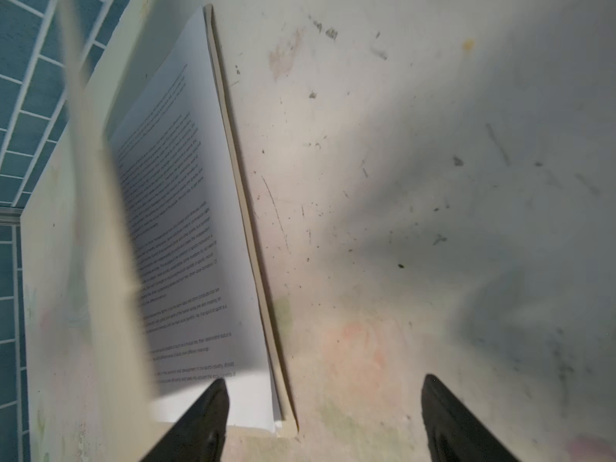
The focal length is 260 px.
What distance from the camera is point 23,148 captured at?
1.690 ft

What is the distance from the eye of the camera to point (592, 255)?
0.083 m

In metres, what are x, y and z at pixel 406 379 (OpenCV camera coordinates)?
(0.046, 0.064, 0.115)

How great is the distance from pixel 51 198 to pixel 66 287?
177mm

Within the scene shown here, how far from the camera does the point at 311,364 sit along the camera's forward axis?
0.146 m

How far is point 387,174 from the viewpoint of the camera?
4.98 inches

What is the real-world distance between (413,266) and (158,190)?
9.48 inches

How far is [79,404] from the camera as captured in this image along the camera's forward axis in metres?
0.370

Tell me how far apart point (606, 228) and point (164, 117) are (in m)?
0.310

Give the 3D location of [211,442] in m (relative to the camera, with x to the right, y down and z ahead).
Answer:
(-0.029, 0.060, 0.078)

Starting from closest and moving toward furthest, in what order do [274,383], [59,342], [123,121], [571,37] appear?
[571,37]
[274,383]
[123,121]
[59,342]

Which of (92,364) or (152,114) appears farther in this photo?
(92,364)

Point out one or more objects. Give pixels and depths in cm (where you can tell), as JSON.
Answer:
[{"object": "printed files", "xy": [185, 240], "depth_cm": 22.6}, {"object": "blurred cover", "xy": [97, 280]}]

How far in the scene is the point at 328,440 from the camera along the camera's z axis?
0.450 feet

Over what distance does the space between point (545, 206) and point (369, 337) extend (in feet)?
0.291

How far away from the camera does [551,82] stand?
0.092 meters

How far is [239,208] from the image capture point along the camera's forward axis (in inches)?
7.37

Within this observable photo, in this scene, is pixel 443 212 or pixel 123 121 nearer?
pixel 443 212
